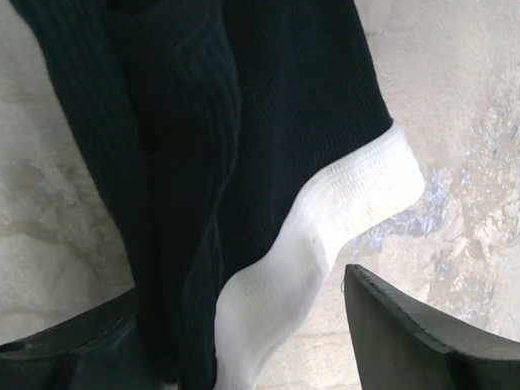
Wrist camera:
Operator: Camera-to-black fabric seen at (198,178) range?
Robot: 9.0 cm
Operator: How far should you strafe to line up with the black fabric seen at (198,178)?
Robot: 1.2 cm to the left
